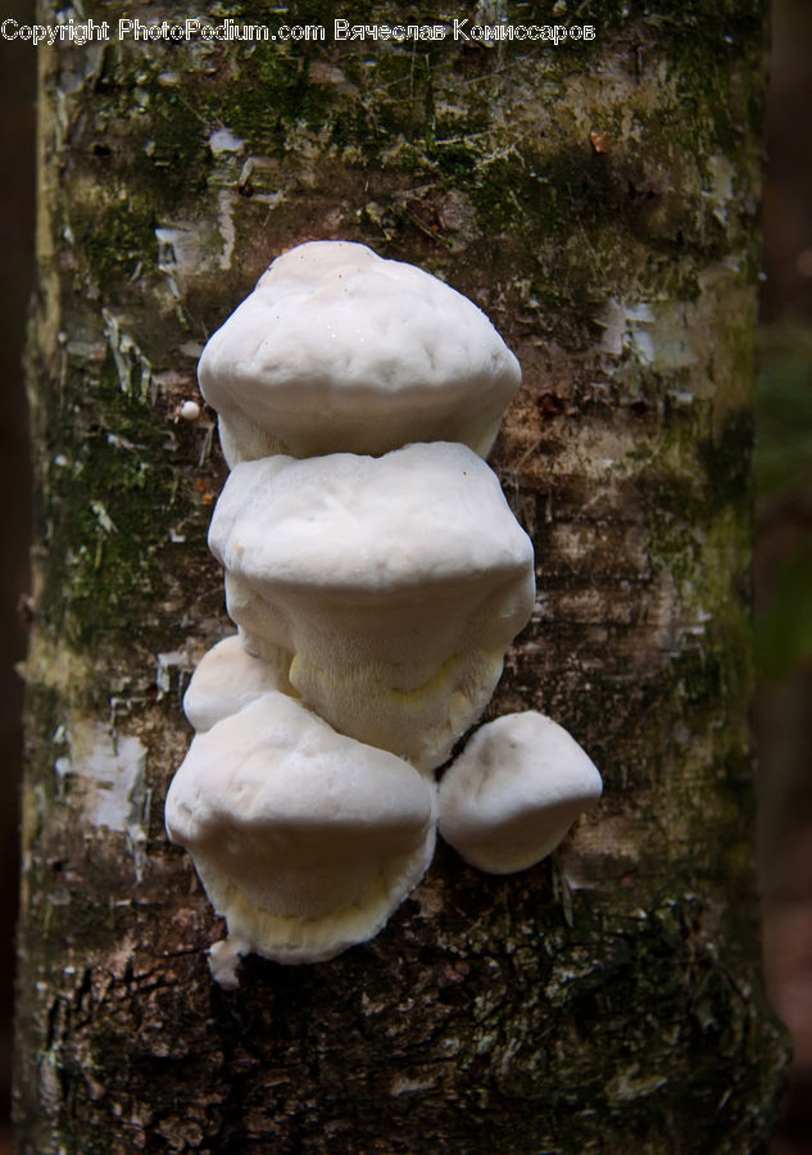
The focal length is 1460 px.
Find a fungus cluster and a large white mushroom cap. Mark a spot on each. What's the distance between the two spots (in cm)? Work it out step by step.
Fungus cluster: pixel (361, 611), depth ≈ 38.9 cm
Large white mushroom cap: pixel (379, 587), depth ≈ 37.4 cm
Difference across the image ≈ 0.8 cm
Depth difference = 38.9 - 37.4 = 1.5 cm
Total distance = √(difference across the image² + depth difference²) = √(0.8² + 1.5²) = 1.7 cm
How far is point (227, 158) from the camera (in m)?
0.461
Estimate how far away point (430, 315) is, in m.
0.390
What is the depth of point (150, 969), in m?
0.455
